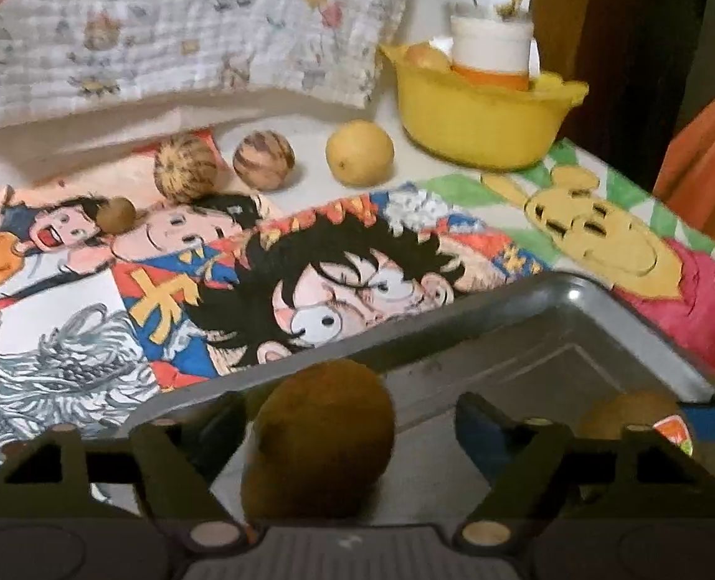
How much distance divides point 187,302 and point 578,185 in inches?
15.90

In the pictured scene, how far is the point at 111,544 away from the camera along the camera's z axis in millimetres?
50

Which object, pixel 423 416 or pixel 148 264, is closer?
pixel 423 416

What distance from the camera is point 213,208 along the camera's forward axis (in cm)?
34.7

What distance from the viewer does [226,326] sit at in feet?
0.819

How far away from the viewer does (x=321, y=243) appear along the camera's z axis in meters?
0.316

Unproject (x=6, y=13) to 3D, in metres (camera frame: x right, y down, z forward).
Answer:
(-0.236, -0.187, 0.199)

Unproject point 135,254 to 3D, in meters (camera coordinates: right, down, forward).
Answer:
(-0.153, -0.025, 0.291)

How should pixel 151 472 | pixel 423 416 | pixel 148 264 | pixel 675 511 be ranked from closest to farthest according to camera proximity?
1. pixel 675 511
2. pixel 151 472
3. pixel 423 416
4. pixel 148 264

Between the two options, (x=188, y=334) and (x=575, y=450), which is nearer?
(x=575, y=450)

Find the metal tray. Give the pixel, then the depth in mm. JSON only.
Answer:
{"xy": [565, 348], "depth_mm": 253}

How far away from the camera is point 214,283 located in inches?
10.89

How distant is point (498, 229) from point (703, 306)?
197 millimetres

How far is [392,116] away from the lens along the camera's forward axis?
52.9 cm

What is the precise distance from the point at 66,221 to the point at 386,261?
9.95 inches

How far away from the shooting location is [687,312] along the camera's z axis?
0.303 meters

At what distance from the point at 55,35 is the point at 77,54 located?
0.026 metres

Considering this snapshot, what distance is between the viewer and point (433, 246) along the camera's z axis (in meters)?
0.334

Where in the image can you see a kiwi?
(325,439)
